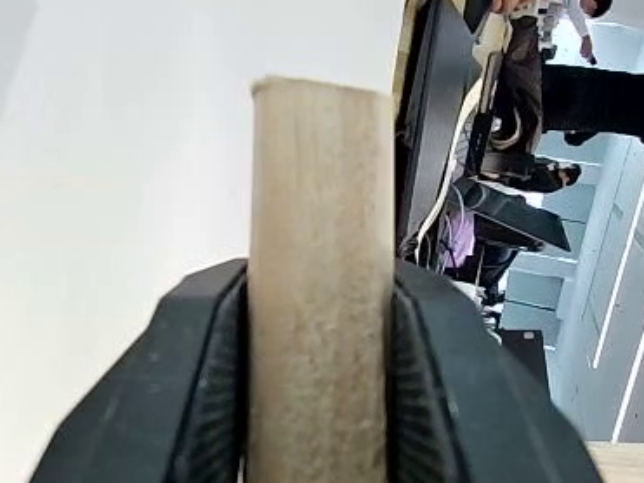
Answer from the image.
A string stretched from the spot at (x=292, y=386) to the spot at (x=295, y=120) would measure 4 cm.
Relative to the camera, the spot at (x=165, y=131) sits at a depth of 19 cm.
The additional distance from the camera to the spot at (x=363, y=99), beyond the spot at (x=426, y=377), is 2 cm.
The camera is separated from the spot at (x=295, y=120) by 8 cm.
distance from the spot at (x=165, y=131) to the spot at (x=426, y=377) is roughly 16 cm
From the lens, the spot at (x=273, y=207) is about 8 cm away.
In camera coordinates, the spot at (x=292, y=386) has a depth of 7 cm.
